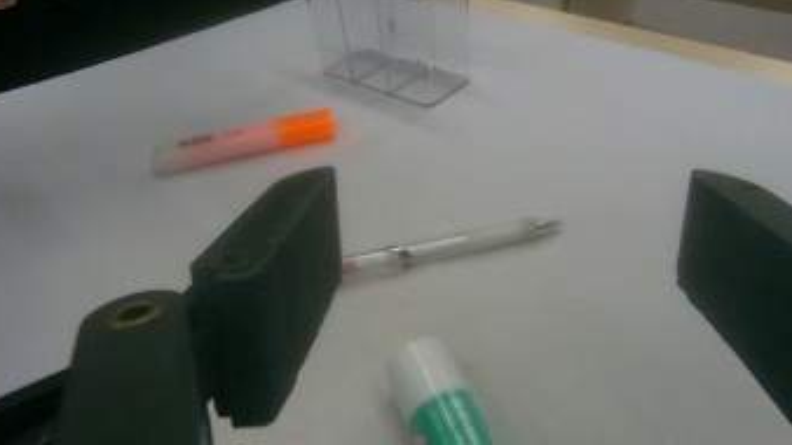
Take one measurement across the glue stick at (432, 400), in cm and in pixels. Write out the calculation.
Physical span ≈ 2.5 cm
Edge pixels: (401, 413), (466, 386)
Span in pixels = √((466 − 401)² + (413 − 386)²) = 70 px
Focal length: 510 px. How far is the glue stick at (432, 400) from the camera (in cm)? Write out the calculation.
Distance = focal length × physical span / span in pixels = 510 × 2.5 / 70 = 18.2 cm
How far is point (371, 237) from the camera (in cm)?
28.2
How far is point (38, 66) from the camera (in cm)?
74.0
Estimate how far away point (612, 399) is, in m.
0.20
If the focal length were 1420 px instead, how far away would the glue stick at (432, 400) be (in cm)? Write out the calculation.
Distance = focal length × physical span / span in pixels = 1420 × 2.5 / 70 = 50.7 cm
